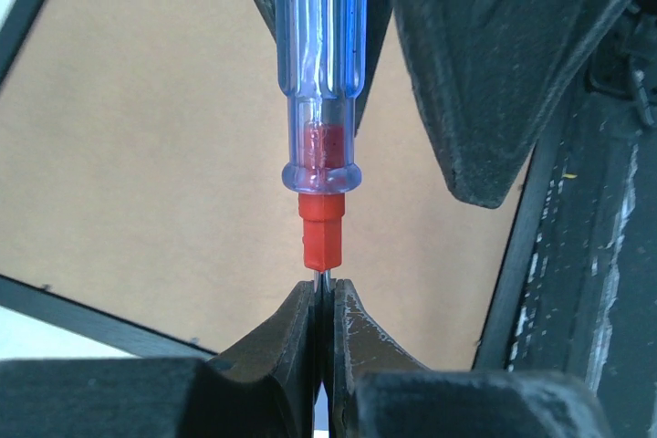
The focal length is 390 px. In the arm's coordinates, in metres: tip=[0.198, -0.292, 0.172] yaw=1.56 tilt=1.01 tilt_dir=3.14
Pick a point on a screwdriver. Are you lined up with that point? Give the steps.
Screwdriver: at (323, 91)
Going straight down, the gripper lands at: (338, 292)
Error right in the picture ≈ 0.002 m
Error up in the picture ≈ 0.045 m
Picture right, in the arm's axes = (cos(yaw), sin(yaw)) = (cos(1.56), sin(1.56)) = (0.011, 1.000)
Picture up, in the arm's axes = (-sin(yaw), cos(yaw)) = (-1.000, 0.011)
Move = error right × picture right + error up × picture up = 0.002 × (0.011, 1.000) + 0.045 × (-1.000, 0.011) = (-0.045, 0.002) m
Goal = tip + move = (0.198, -0.292) + (-0.045, 0.002) = (0.153, -0.290) m
Distance to move = √((-0.045)² + 0.002²) = 0.045 m
Lined up (within 0.02 m)? 0.045 ≥ 0.02, so no
